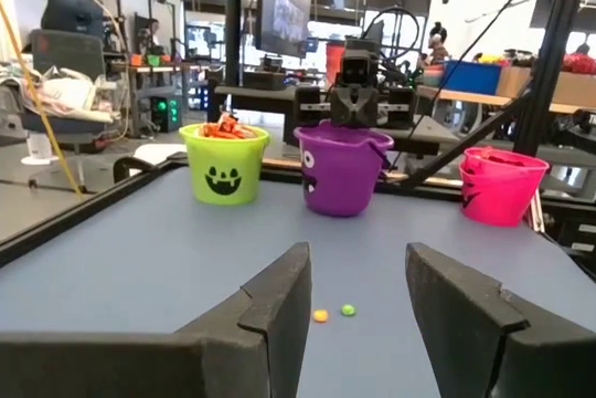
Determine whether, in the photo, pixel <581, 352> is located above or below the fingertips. Pixel <581, 352> appears below the fingertips in the photo.
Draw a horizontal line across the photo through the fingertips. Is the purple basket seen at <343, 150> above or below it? The purple basket seen at <343, 150> appears above the fingertips in the photo.
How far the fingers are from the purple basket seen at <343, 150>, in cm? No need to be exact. The gap between the jaw tips and the purple basket seen at <343, 150> is about 44 centimeters.
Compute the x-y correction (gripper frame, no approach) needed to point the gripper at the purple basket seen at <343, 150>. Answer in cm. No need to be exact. To center the purple basket seen at <343, 150> on the tool axis, the gripper moves 1 centimeter to the right and 6 centimeters down.
